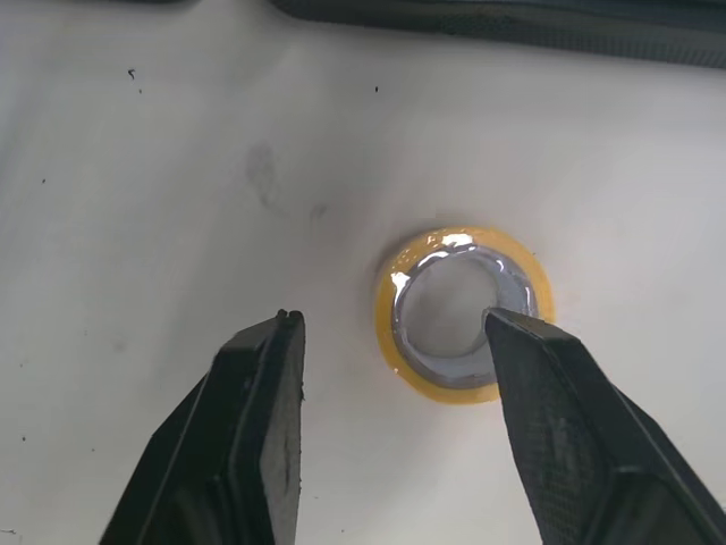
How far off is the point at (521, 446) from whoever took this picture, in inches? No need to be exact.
I'd say 3 inches.
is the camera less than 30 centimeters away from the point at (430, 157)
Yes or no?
yes
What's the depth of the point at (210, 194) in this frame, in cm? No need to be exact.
12 centimeters.
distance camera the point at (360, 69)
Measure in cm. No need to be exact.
About 12 centimeters.
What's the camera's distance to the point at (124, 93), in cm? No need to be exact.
Its depth is about 12 centimeters.
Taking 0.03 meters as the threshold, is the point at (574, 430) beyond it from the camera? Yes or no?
yes
